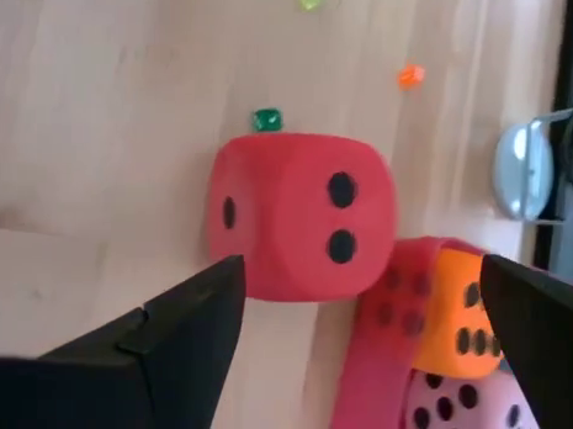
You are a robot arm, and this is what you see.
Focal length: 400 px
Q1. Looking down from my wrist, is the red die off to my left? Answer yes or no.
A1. yes

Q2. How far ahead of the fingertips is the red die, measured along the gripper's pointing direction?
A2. approx. 6.9cm

